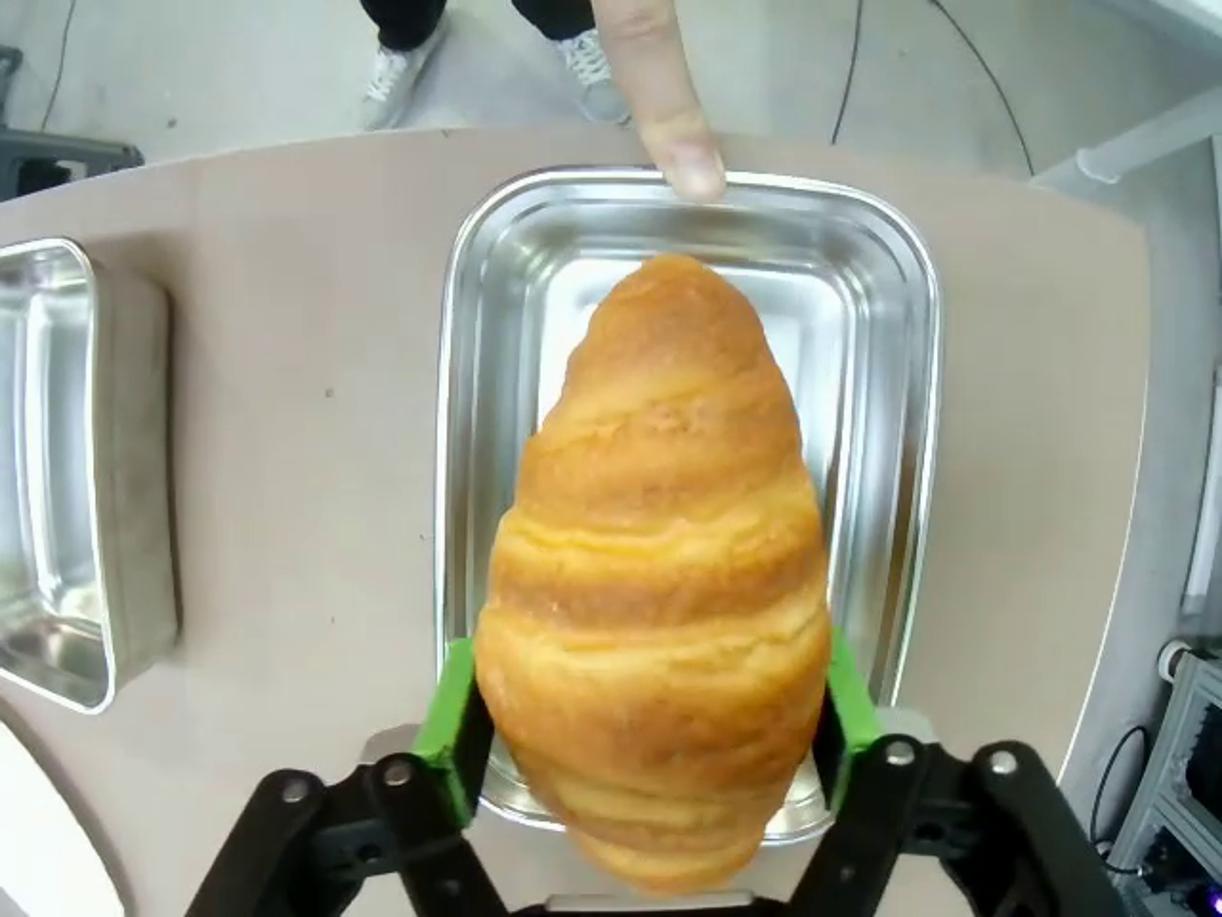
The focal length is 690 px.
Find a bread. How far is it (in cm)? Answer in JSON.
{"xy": [659, 575], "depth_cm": 10.4}
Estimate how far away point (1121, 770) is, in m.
1.07
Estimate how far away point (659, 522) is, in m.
0.11
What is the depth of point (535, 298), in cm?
21.1
